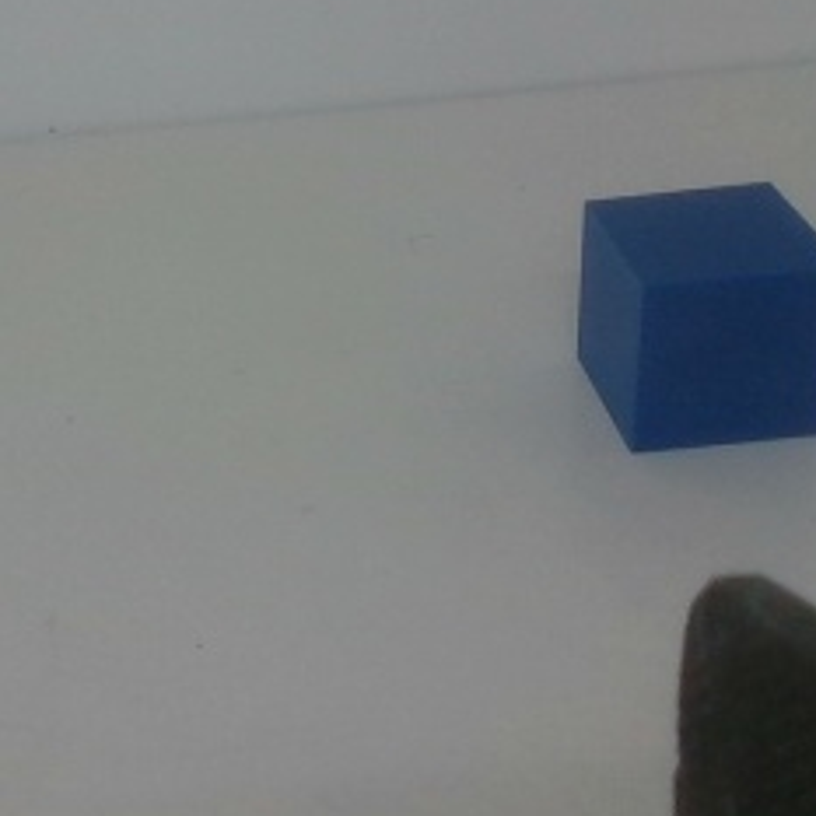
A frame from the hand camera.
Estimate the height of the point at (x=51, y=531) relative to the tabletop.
Measured up from the tabletop, the point at (x=51, y=531) is at 0.0 inches.
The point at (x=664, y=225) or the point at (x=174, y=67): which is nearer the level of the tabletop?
The one that's lower is the point at (x=174, y=67).
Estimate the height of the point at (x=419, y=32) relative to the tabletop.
Relative to the tabletop, the height of the point at (x=419, y=32) is 1.1 inches.
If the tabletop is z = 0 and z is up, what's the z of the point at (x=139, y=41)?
The point at (x=139, y=41) is 1.4 inches above the tabletop.
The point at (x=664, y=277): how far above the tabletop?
Relative to the tabletop, the height of the point at (x=664, y=277) is 2.0 inches.
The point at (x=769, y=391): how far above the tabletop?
Measured up from the tabletop, the point at (x=769, y=391) is at 0.6 inches.
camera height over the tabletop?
The lens's height over the tabletop is 9.4 inches.
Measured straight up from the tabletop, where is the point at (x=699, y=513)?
Relative to the tabletop, the height of the point at (x=699, y=513) is 0.0 inches.
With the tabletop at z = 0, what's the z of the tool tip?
To bring its tips level with the tabletop, the hand must descend 6.1 inches.
